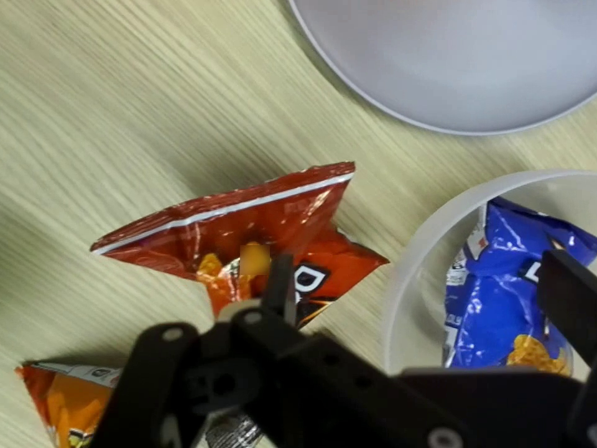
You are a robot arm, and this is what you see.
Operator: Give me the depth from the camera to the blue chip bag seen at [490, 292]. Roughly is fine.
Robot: 27 cm.
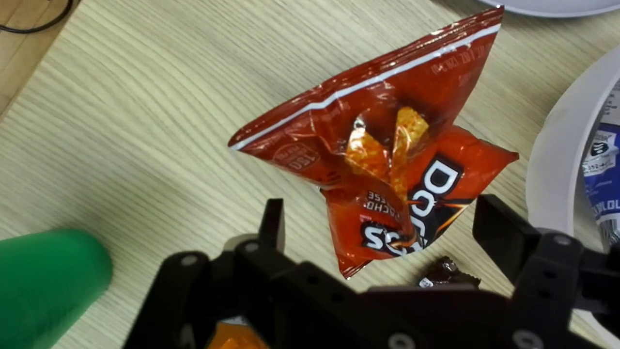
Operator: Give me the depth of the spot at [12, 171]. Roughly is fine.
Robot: 24 cm.
